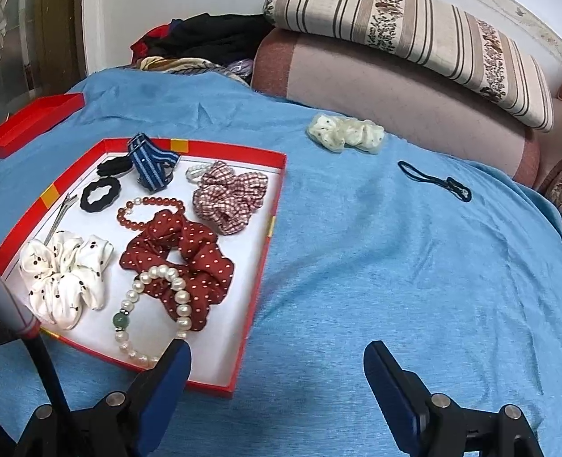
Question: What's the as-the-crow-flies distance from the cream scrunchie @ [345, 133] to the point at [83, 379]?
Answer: I'd say 0.443 metres.

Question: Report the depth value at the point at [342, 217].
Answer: The camera is 0.301 metres from the point at [342, 217].

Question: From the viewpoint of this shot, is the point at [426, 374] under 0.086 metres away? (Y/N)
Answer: N

